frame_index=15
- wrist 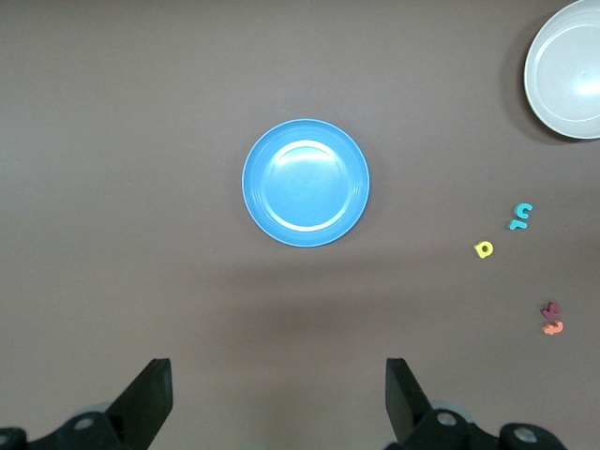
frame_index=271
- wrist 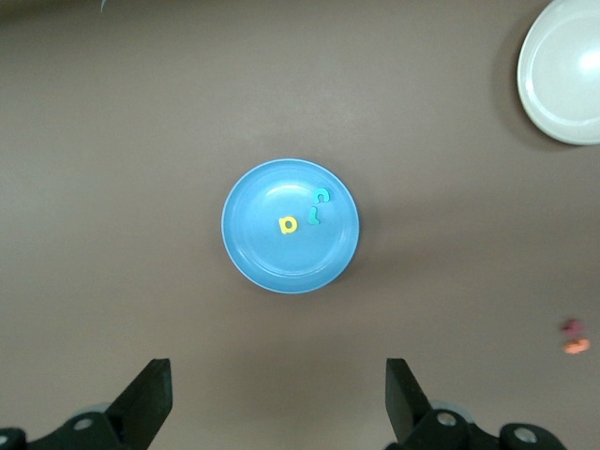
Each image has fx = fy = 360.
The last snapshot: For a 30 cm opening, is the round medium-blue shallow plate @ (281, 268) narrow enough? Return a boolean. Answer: True
